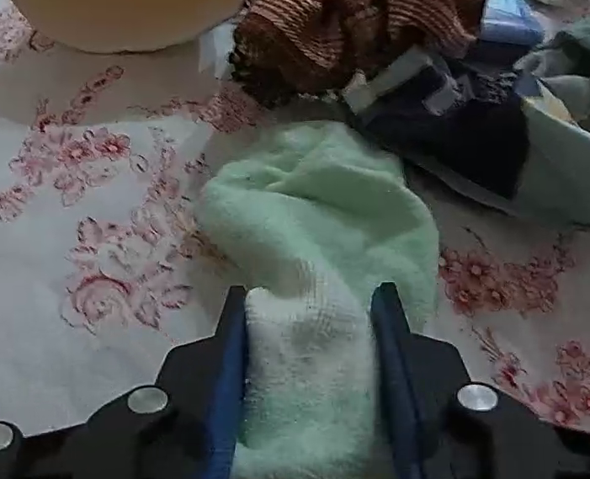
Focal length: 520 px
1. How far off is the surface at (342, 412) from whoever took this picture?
3.9 inches
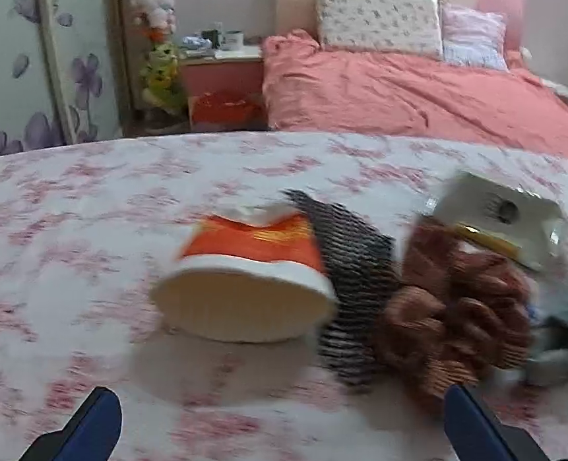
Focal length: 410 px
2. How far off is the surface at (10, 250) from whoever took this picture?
10.4 inches
